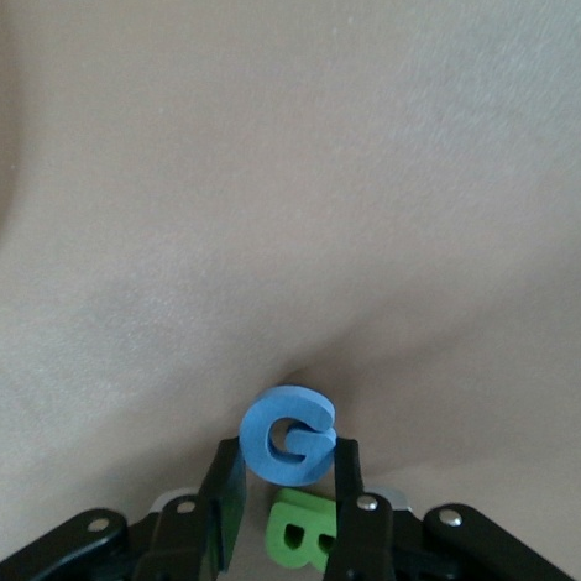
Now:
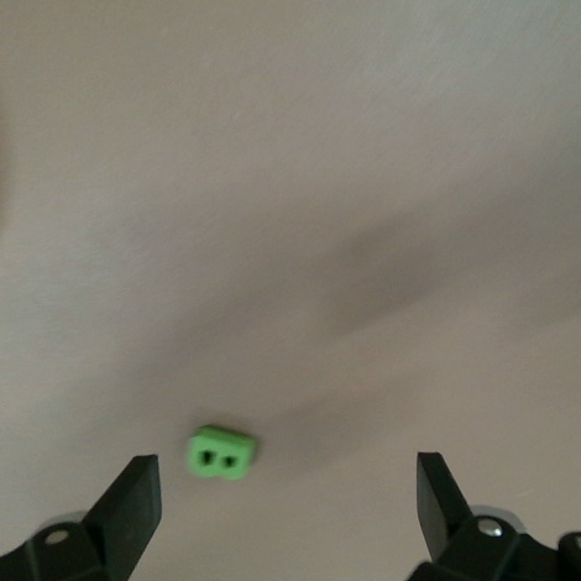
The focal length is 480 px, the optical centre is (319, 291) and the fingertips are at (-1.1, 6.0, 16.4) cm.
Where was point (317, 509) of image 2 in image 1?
out of view
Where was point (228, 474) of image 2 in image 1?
[320, 560]
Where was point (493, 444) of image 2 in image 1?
out of view
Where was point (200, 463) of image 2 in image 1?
[287, 545]
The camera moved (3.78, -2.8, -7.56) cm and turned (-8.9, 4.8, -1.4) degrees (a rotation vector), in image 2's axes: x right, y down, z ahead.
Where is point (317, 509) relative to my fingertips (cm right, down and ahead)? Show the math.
Same point in image 1: out of view, so can't triangulate
Depth by eye ~ 26.5 cm
Right of the camera ~ -0.1 cm
Down from the camera ~ 12.2 cm
From the fingertips = (right, down, depth) - fingertips = (-0.1, 12.2, 26.5) - (-1.1, 6.0, 16.4) = (1.0, 6.2, 10.1) cm
Would closing now pinch that exact spot? no
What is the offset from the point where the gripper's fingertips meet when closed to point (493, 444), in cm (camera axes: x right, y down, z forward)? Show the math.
Same point in image 1: out of view, so can't triangulate
Depth by eye ~ 24.7 cm
Right of the camera = (x - centre x) * depth / focal length = (493 - 319) * 24.7 / 480 = 9.0 cm
Down from the camera = (y - centre y) * depth / focal length = (444 - 291) * 24.7 / 480 = 7.9 cm
From the fingertips = (right, down, depth) - fingertips = (9.0, 7.9, 24.7) - (-1.1, 6.0, 16.4) = (10.1, 1.9, 8.3) cm
Would closing now pinch that exact spot? no
